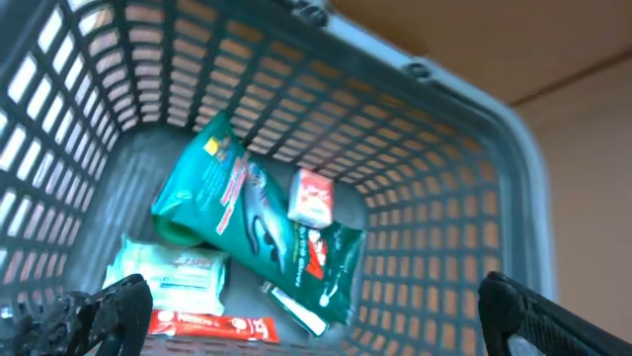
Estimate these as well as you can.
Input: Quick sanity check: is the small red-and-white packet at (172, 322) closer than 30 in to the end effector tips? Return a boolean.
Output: True
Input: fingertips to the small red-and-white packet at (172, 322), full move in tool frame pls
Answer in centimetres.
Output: It's 14.7 cm to the left, 20.2 cm down and 15.5 cm forward in the gripper's frame.
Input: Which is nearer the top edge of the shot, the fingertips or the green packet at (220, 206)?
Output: The green packet at (220, 206) is nearer the top of the shot than the fingertips.
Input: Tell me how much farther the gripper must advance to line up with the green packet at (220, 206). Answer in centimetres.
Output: Something like 19.7 cm.
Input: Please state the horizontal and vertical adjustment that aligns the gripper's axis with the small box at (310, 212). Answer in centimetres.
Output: Aligning the claw with the small box at (310, 212) in the end effector's frame takes 0.9 cm to the left and 14.5 cm down.
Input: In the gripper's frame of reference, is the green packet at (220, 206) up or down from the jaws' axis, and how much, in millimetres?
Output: In the tool frame, the vertical correction needed to align with the green packet at (220, 206) is 89 mm down.
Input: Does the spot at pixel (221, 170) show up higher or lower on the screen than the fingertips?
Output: In the 2D image, the spot at pixel (221, 170) appears higher than the fingertips.
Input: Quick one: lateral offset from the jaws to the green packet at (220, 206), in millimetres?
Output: Probably 94 mm to the left.
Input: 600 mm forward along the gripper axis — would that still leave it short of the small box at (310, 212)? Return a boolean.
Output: False
